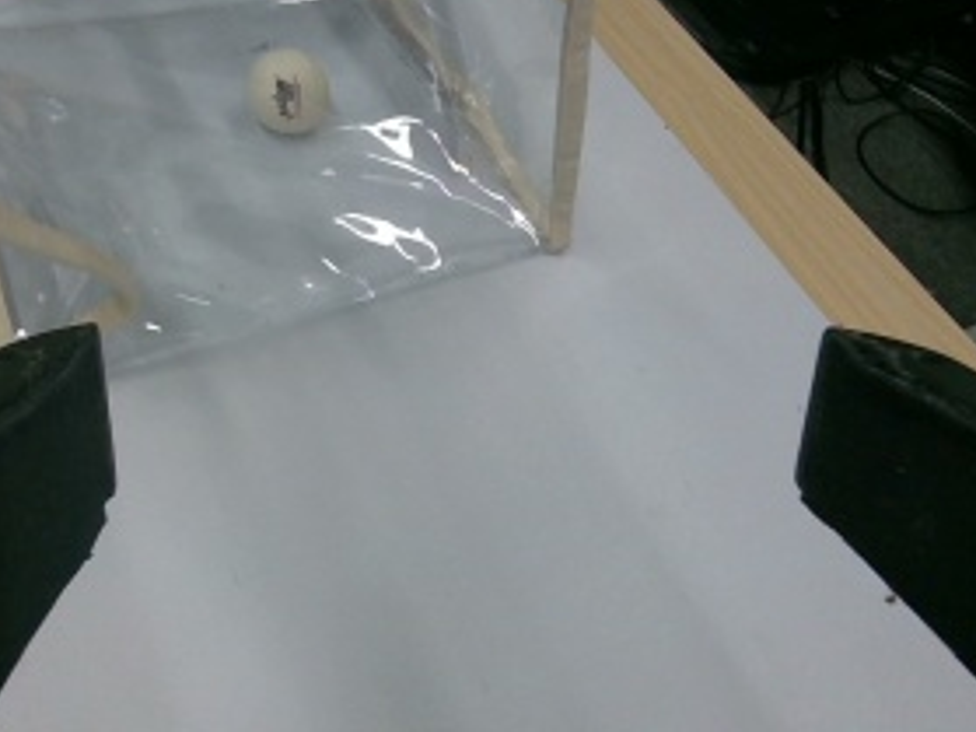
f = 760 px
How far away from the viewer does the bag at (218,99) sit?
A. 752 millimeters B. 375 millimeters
B. 375 millimeters
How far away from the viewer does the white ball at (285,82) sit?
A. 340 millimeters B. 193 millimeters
A. 340 millimeters
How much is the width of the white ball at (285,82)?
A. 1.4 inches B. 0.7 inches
A. 1.4 inches
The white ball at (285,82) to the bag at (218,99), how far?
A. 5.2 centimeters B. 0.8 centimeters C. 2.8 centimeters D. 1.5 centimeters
A. 5.2 centimeters
